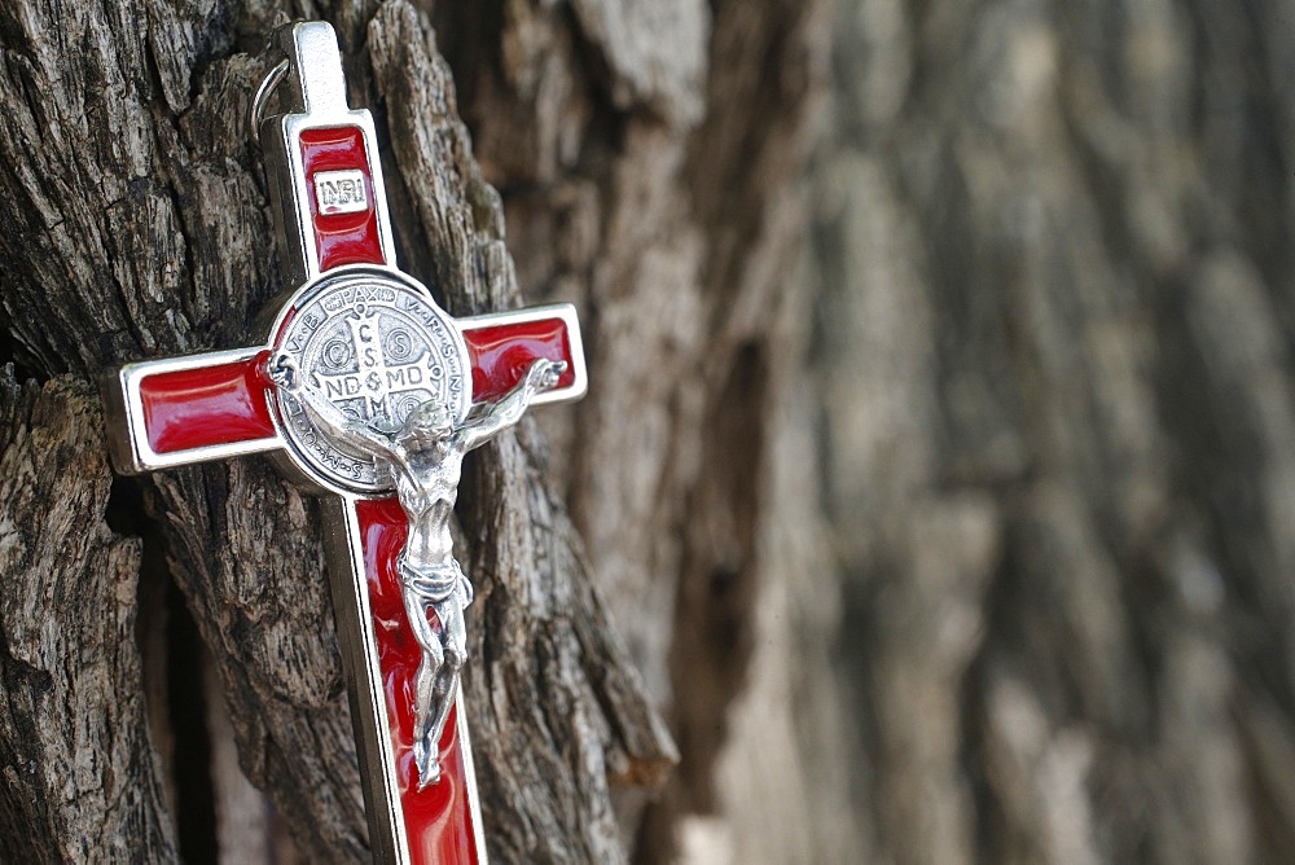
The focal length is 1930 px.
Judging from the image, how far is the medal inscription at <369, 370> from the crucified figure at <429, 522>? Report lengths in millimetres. ~14 millimetres
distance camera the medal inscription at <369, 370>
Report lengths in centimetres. ~17.1 centimetres
